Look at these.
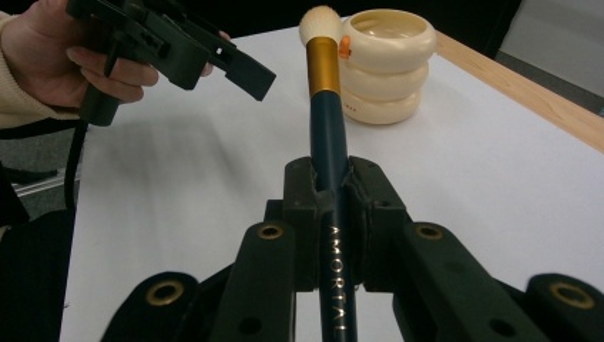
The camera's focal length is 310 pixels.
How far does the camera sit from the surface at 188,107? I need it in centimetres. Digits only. 39.4
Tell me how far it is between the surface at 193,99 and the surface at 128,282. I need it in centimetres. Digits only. 24.9
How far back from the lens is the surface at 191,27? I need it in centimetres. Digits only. 22.8
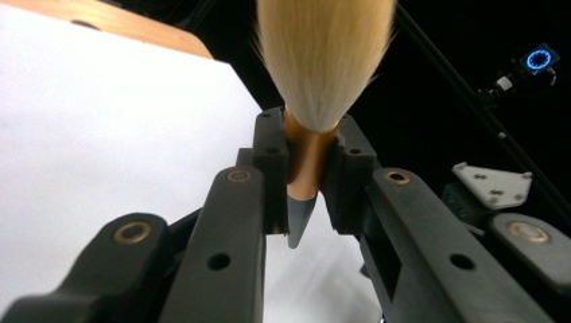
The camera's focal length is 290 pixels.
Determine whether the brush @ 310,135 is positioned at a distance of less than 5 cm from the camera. no
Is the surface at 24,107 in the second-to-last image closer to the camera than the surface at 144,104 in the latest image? yes
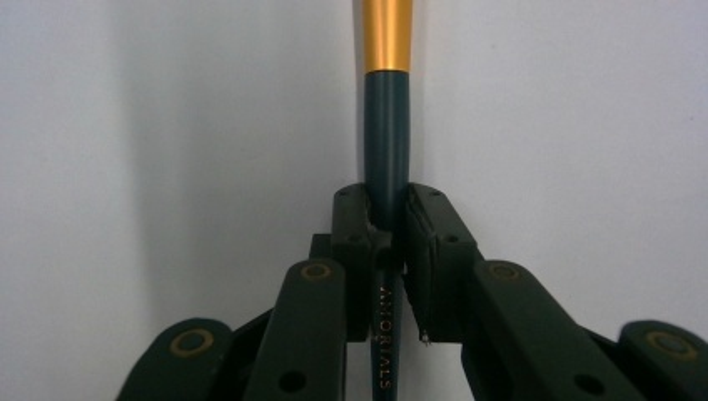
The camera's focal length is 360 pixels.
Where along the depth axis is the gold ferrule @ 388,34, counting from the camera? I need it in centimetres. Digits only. 8.2
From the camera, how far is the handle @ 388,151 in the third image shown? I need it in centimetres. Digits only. 8.5
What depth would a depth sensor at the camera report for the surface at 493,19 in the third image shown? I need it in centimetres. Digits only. 10.6
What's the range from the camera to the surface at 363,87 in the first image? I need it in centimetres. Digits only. 32.5
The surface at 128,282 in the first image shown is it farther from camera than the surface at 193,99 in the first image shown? no
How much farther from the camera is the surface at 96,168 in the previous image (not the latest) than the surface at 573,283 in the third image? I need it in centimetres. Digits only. 12.6
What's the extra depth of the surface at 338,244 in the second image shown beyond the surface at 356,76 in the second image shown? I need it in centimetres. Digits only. 38.4
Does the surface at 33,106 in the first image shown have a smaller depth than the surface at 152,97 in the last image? no
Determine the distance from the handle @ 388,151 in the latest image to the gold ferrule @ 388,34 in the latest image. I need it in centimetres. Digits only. 2.6
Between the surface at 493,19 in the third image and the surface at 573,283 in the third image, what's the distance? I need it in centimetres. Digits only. 8.4
